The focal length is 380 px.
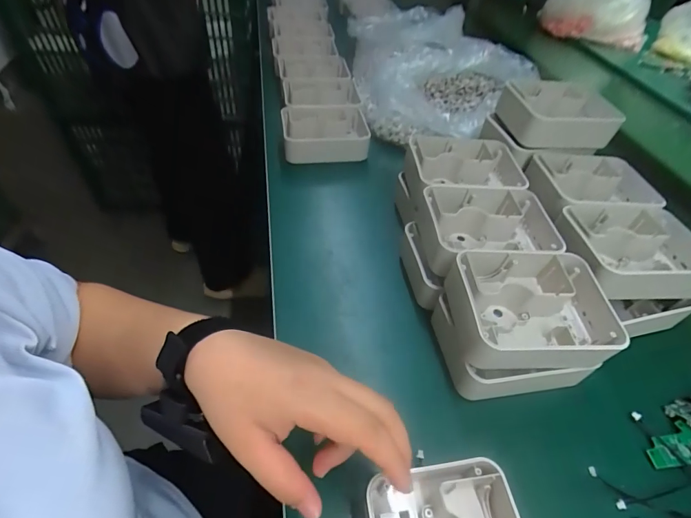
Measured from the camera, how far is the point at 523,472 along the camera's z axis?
32.0cm

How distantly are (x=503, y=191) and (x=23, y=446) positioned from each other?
43.7 cm

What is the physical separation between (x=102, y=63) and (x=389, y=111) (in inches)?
23.15

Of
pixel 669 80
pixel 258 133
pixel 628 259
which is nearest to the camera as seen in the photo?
pixel 628 259

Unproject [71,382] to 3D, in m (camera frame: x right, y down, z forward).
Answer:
(-0.180, 0.081, 0.253)

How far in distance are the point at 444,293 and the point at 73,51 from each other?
119.6 cm

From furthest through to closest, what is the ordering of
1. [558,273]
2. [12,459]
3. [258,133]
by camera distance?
[258,133]
[558,273]
[12,459]

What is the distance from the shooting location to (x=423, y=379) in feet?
1.213

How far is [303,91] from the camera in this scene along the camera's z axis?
0.618m

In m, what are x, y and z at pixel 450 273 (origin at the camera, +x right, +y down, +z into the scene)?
(0.100, 0.013, 0.365)

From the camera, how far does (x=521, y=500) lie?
1.008 feet

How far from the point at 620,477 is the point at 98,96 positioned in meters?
1.358

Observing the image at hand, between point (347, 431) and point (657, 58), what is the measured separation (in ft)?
4.037

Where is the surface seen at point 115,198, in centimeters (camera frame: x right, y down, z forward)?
(-83.8, -22.2, 140.1)

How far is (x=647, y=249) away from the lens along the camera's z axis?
0.394 meters

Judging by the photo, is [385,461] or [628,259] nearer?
[385,461]

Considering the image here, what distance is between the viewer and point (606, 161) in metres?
0.470

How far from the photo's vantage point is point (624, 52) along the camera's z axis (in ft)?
3.175

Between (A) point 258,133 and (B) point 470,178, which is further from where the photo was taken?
(A) point 258,133

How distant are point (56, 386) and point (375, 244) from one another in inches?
13.08

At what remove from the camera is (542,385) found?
339 mm

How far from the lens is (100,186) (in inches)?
54.57
